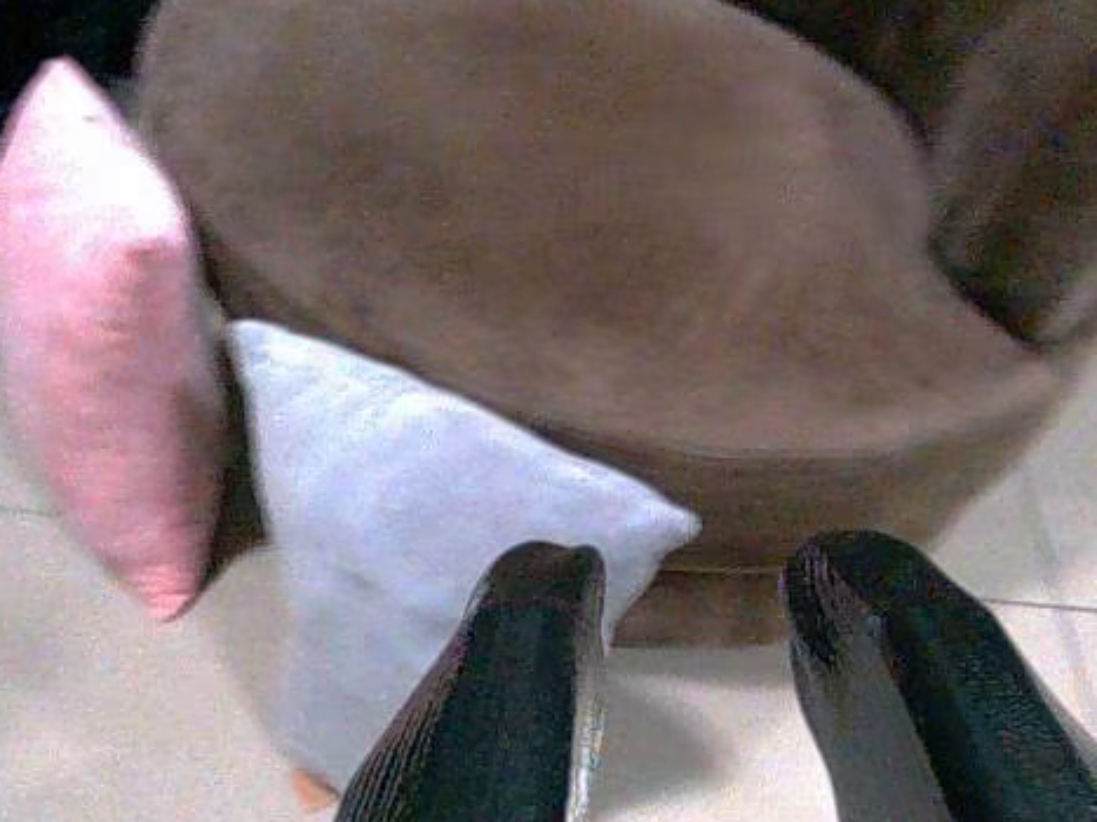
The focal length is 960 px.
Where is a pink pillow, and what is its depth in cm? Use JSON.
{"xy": [106, 358], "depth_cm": 66.7}
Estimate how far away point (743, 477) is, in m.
0.59
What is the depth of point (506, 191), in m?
0.62
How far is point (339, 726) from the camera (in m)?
0.63
